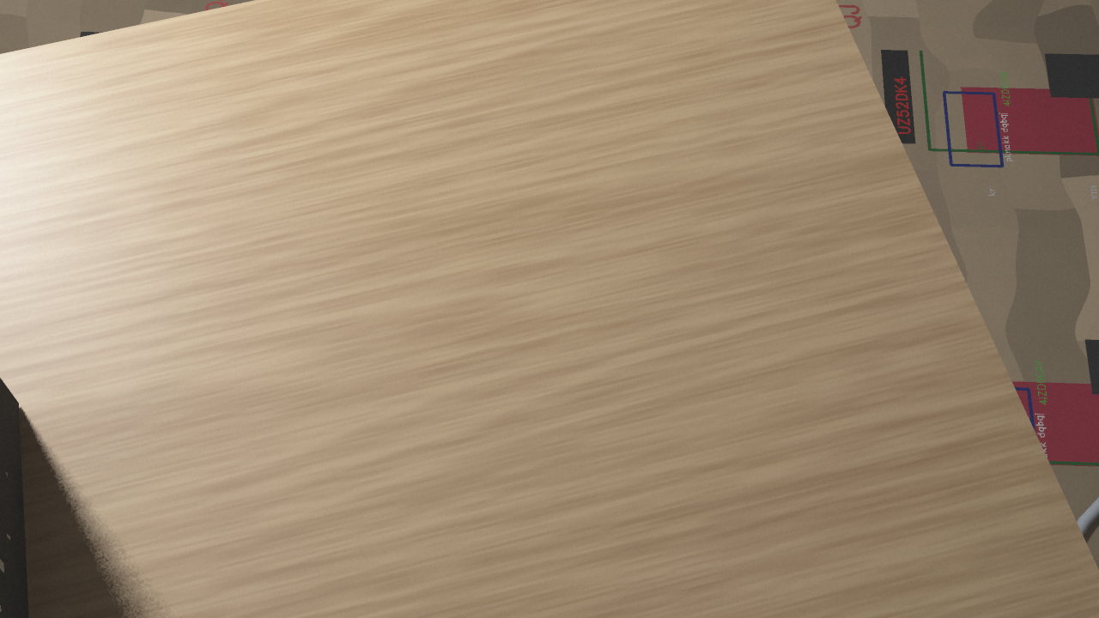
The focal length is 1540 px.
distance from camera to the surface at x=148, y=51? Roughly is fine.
Around 0.44 m.
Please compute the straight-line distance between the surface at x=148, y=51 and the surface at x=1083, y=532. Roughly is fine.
Around 0.62 m.
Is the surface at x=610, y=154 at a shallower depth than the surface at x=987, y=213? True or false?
True.
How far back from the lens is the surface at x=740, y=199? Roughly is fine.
Around 0.41 m.
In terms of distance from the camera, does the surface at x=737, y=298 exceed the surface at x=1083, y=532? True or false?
False.
